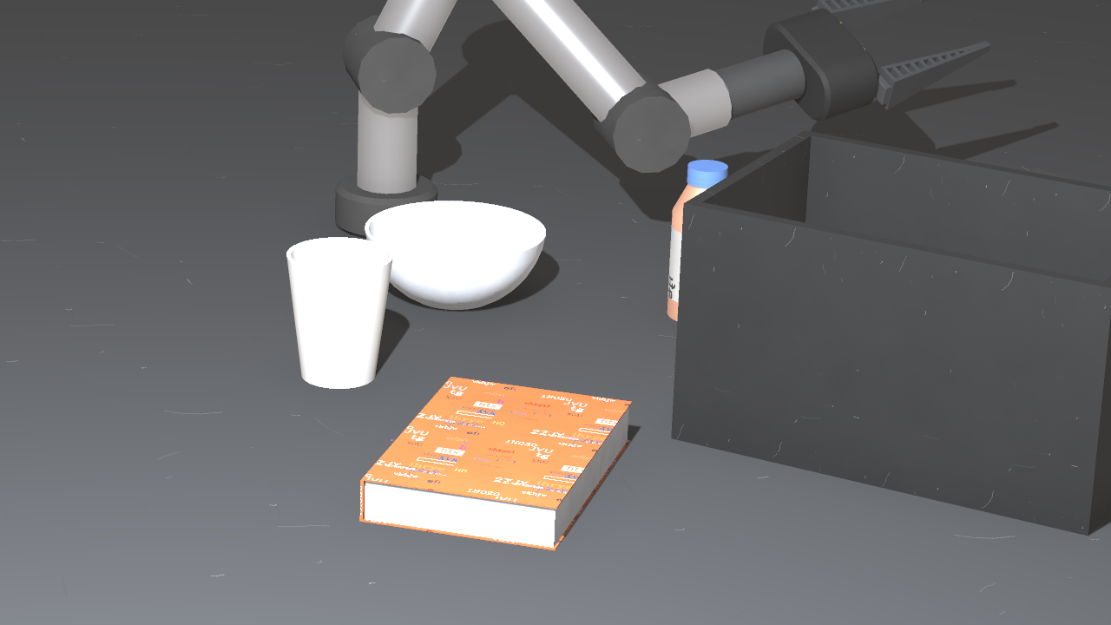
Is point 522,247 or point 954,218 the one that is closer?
point 954,218

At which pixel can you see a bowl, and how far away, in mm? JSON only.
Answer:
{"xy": [457, 236], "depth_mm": 2496}

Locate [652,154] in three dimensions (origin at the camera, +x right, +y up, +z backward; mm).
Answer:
(75, 123, -2501)

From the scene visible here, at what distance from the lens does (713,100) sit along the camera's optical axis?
2.528 meters

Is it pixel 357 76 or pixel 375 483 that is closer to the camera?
pixel 375 483

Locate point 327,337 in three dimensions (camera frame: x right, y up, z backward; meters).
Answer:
(-0.160, -0.017, -2.247)

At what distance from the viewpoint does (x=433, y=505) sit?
2038mm

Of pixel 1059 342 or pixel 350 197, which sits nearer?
pixel 1059 342

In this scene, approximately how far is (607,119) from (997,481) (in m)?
0.550

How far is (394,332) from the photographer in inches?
93.46

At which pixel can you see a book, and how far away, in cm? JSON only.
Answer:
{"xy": [496, 463], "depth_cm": 207.5}

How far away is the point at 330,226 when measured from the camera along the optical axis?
2.594 m

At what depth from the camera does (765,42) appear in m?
2.612

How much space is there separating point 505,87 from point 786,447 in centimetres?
90.3

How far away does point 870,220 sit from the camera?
2.296 meters

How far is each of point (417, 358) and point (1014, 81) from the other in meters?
0.951

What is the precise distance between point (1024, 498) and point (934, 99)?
3.181 feet

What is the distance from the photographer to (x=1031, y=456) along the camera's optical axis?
207.6 cm

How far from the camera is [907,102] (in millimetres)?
2987
